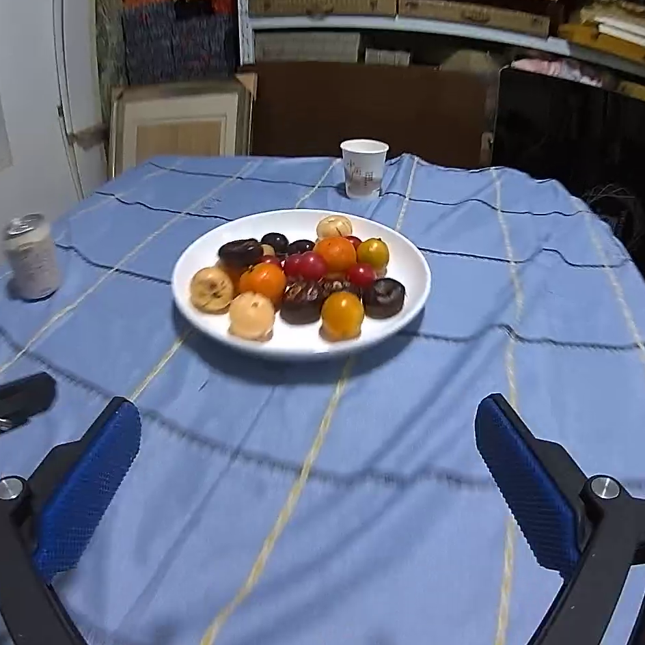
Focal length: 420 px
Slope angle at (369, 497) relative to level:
0°
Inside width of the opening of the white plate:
0.25 m
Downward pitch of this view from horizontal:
40°
